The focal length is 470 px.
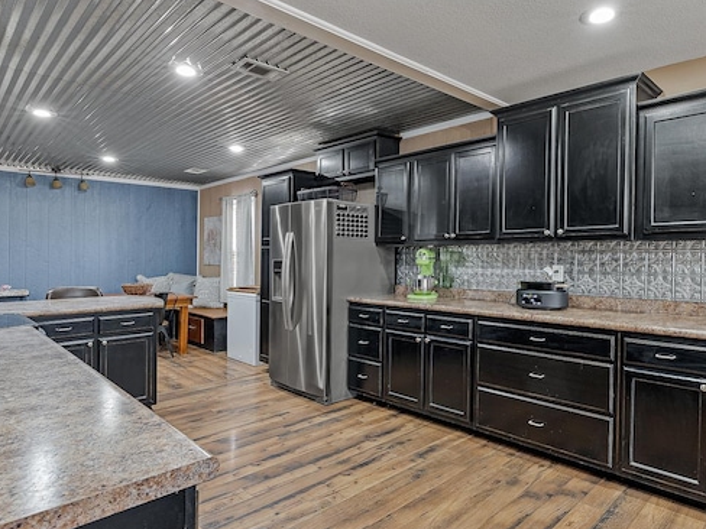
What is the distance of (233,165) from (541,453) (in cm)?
559

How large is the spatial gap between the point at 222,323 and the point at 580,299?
15.2 ft

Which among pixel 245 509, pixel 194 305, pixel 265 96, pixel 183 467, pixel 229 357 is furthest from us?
pixel 194 305

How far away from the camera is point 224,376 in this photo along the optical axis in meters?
5.08

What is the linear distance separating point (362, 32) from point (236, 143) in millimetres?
3297

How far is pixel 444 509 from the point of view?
232 cm

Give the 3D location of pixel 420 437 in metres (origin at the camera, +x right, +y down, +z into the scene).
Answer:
(0.48, 1.20, 3.28)

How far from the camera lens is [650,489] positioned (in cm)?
242

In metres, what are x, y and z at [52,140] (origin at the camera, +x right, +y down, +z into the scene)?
(-3.43, -1.43, 5.78)

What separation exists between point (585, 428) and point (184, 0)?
317 centimetres

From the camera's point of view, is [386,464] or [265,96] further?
[265,96]

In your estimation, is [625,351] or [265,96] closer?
[625,351]

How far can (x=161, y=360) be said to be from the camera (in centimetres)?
592

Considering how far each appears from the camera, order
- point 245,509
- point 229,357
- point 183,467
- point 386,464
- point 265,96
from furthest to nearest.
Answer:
point 229,357 → point 265,96 → point 386,464 → point 245,509 → point 183,467

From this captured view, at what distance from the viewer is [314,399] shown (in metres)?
4.17

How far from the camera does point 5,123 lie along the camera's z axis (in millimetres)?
5041

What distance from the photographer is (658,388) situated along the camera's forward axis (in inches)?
90.9

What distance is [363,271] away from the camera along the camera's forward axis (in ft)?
14.1

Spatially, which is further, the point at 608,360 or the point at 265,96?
the point at 265,96

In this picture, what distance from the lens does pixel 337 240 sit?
4097 millimetres

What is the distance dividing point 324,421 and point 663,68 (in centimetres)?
339

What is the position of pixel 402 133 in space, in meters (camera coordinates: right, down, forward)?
(0.51, -1.32, 4.72)

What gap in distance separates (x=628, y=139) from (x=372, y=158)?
7.92 feet
